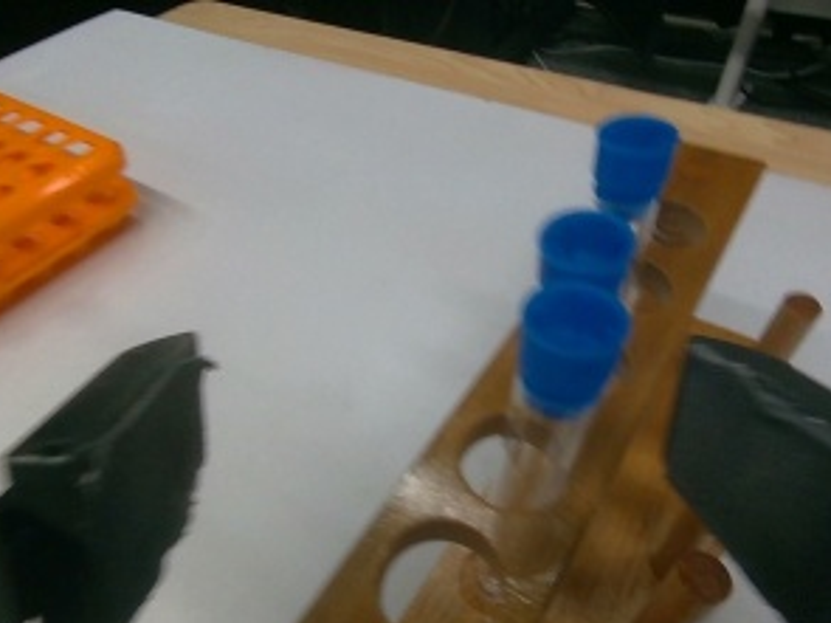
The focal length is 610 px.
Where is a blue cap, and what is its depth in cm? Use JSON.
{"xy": [576, 317], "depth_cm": 9.6}
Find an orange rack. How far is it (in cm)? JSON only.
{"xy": [4, 190], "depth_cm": 28.7}
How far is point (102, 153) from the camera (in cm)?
29.8
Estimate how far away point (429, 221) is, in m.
0.317
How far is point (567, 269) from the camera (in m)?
0.105
